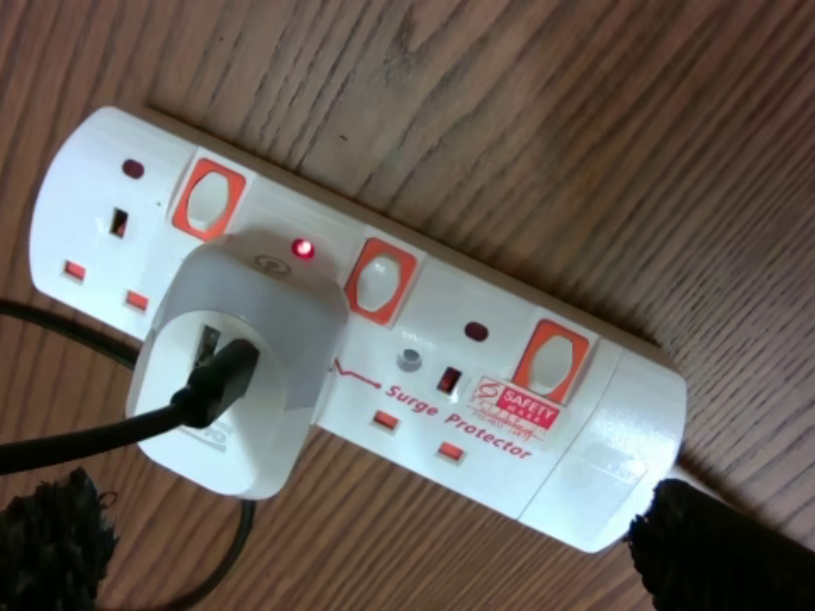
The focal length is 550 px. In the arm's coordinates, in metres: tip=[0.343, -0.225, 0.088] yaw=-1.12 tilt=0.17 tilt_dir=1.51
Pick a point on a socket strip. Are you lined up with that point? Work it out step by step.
Socket strip: at (493, 389)
Spot straight below the gripper: (420, 348)
Gap right in the picture: about 0.021 m
Gap up in the picture: about -0.010 m
Picture right, in the arm's axes = (cos(yaw), sin(yaw)) = (cos(-1.12), sin(-1.12)) = (0.436, -0.900)
Picture up, in the arm's axes = (-sin(yaw), cos(yaw)) = (0.900, 0.436)
Move = gap right * picture right + gap up * picture up = 0.021 * (0.436, -0.900) + (-0.010) * (0.900, 0.436) = (0.000, -0.023) m
New position = tip + move = (0.343, -0.225) + (0.000, -0.023) = (0.343, -0.248) m
Distance to move = sqrt(0.000^2 + (-0.023)^2) = 0.023 m
Lined up (within 0.02 m)? 0.023 >= 0.02, so no
